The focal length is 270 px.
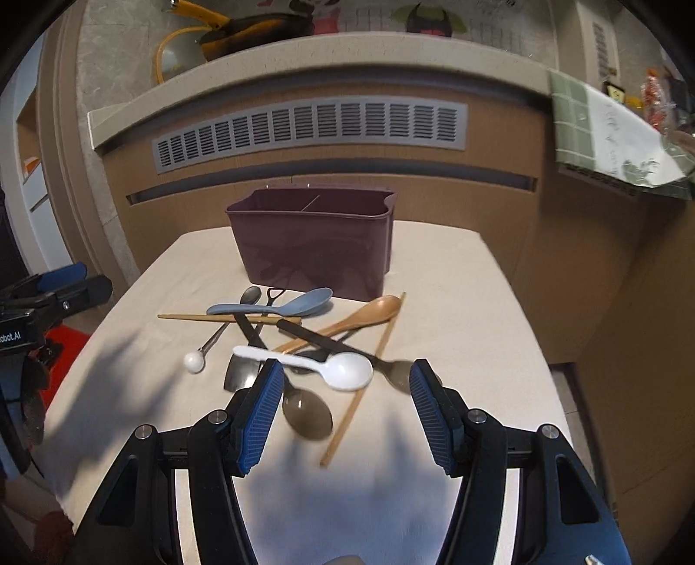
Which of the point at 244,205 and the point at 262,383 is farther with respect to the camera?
the point at 244,205

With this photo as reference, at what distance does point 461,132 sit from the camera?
33.5cm

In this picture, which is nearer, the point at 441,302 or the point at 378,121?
the point at 441,302

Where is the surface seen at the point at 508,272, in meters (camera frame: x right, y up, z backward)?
(0.334, 0.045, -0.475)

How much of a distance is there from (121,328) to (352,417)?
337mm

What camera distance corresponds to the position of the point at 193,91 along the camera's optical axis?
0.982 ft

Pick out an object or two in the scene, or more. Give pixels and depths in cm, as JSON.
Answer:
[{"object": "white ball", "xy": [194, 362], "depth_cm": 22.5}, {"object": "blue spoon", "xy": [310, 300], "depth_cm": 27.9}, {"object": "table", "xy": [469, 304], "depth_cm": 28.5}, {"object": "dark purple divided holder", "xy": [313, 241], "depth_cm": 26.7}, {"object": "white spoon", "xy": [335, 367], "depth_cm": 22.4}, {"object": "dark spoon", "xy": [306, 413], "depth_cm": 19.4}]

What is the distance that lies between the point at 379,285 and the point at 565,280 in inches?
19.55

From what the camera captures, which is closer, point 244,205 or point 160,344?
point 160,344

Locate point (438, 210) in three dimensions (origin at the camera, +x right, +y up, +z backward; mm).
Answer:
(161, 145, -426)

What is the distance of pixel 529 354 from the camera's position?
22.3 cm

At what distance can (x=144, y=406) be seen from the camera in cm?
19.3

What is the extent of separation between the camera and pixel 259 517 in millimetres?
130

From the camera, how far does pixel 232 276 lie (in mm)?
356

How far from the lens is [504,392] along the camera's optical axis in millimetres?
196

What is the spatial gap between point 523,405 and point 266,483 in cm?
21.8

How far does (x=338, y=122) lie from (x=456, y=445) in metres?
0.43

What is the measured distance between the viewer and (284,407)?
0.651 feet
